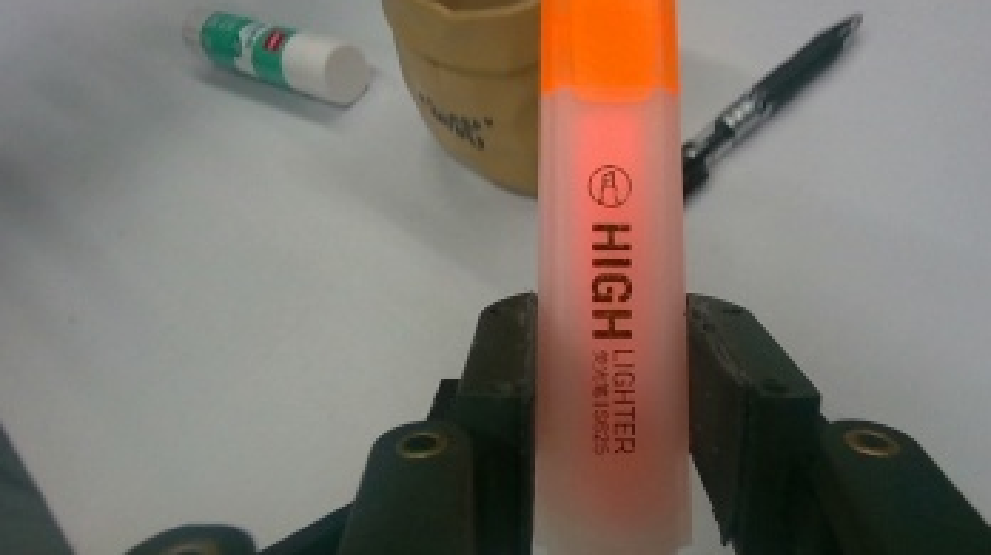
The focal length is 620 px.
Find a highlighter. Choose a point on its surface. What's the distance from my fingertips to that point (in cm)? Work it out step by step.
Where the fingertips would meet: at (606, 345), depth ≈ 11.2 cm
Highlighter: at (610, 502), depth ≈ 8.7 cm
Forward = object depth − fingertip depth = 8.7 − 11.2 = -2.5 cm
Right of the fingertips ≈ -0.1 cm
Down from the fingertips ≈ 2.1 cm
Straight-line distance = √(forward² + right² + down²) = √((-2.5)² + (-0.1)² + 2.1²) = 3.3 cm
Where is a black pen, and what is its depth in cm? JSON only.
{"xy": [787, 81], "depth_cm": 21.7}
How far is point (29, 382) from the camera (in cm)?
22.5
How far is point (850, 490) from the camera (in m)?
0.06
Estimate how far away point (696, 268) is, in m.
0.20
